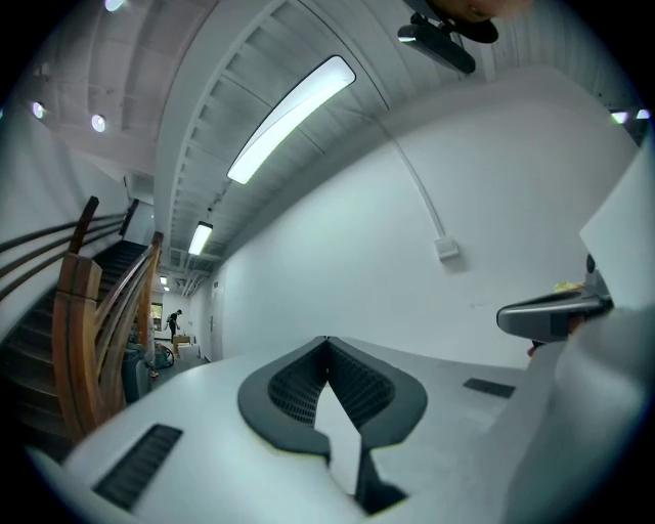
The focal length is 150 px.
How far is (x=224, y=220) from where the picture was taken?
2.174 m

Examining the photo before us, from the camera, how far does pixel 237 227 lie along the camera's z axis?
2.426 m

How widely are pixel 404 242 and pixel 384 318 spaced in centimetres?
40.3

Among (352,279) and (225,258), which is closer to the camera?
(352,279)

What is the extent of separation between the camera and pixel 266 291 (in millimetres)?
1481

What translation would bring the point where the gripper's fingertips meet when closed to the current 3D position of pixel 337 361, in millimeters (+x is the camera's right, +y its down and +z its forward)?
(-2, 8, -25)

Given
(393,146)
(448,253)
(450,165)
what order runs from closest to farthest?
(448,253)
(450,165)
(393,146)

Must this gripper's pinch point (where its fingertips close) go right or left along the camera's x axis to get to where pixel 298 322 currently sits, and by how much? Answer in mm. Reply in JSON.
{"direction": "left", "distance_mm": 226}

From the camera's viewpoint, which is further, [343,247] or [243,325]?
[243,325]

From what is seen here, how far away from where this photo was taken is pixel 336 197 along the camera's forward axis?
113.6 cm

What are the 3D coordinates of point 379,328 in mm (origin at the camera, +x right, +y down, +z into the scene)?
(262, 337, 730)

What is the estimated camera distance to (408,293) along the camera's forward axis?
2.230ft

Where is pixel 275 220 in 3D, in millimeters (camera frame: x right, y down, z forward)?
(-583, -465, 1672)

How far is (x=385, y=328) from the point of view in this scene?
71.2cm

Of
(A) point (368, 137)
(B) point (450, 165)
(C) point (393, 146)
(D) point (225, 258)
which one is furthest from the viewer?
(D) point (225, 258)

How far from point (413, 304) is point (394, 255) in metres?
0.264

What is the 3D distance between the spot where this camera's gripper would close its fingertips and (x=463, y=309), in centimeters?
70.5

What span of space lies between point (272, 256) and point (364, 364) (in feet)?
5.217

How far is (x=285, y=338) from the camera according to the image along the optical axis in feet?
3.824

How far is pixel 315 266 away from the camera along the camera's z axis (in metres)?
1.111

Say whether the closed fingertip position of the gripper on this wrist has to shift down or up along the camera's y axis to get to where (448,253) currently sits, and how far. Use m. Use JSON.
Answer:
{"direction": "up", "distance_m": 0.089}

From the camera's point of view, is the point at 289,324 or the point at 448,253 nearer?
the point at 448,253

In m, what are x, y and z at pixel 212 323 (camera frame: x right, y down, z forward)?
(-2.479, 1.346, 2.765)

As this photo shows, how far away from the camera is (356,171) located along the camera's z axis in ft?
3.469

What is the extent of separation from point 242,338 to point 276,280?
101.5cm

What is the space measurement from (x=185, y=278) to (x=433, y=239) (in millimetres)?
6025

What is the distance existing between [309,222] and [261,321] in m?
1.084
